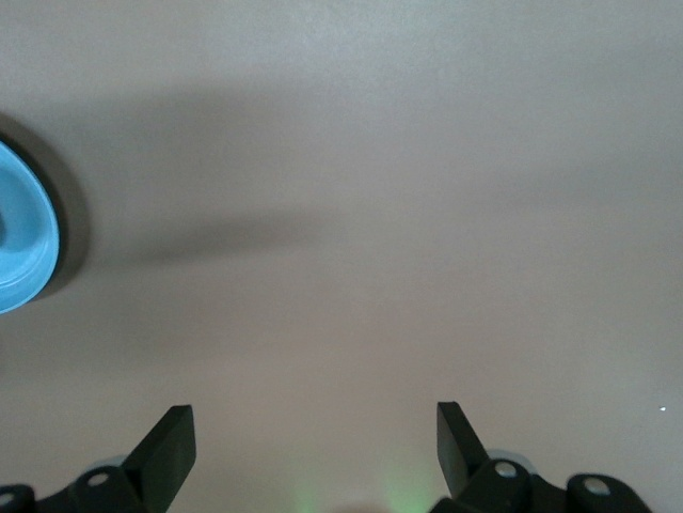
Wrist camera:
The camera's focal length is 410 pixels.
1. What lateral and vertical jog brings the TCP onto the line toward the blue plate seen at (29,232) in centimeters? A rough figure will do. Count right and down as positive.
-28, -6
2. What's the remaining forward stroke to the blue plate in centimeters? A rough figure will do.
23
